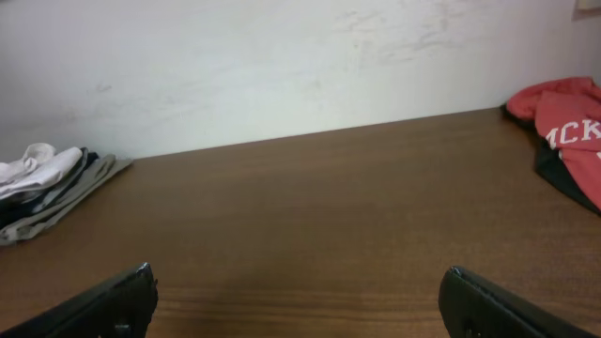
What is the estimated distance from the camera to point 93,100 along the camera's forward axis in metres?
0.679

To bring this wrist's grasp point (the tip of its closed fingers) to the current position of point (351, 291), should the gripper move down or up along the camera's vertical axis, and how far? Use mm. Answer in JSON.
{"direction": "down", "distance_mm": 81}

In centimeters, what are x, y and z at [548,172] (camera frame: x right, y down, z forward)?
(30.4, 0.5, 36.5)

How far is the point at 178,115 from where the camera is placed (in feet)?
2.181

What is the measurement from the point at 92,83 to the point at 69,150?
155 mm

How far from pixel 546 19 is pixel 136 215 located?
0.734 metres

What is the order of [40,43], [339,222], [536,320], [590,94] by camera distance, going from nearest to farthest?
[536,320] → [339,222] → [590,94] → [40,43]

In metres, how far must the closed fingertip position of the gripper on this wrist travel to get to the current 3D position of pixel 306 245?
0.261

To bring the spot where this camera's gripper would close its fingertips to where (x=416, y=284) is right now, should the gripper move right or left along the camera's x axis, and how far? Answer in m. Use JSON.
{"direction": "right", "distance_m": 0.108}

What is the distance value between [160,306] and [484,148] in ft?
1.543

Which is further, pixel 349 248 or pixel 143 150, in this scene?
pixel 143 150

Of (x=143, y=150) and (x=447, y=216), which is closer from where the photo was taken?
(x=447, y=216)

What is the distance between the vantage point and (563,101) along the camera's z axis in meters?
0.461

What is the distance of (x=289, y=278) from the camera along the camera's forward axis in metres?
0.314

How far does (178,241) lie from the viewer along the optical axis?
408 millimetres

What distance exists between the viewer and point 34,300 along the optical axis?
368mm

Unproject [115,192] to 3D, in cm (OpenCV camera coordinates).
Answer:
(-35.8, 4.7, 59.3)

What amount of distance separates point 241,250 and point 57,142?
0.676 metres

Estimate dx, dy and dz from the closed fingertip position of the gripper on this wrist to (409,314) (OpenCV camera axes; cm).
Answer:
(9.4, 8.8, 15.9)

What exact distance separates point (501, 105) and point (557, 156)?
20.1 cm

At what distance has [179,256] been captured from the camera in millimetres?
382

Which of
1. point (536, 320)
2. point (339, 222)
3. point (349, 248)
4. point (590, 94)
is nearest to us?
point (536, 320)

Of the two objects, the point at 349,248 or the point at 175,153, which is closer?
the point at 349,248

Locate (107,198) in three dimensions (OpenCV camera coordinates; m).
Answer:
(-0.362, 0.058, 0.575)

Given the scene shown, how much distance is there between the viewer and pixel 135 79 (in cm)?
63.9

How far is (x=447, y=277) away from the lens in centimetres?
9.2

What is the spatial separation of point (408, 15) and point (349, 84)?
0.489ft
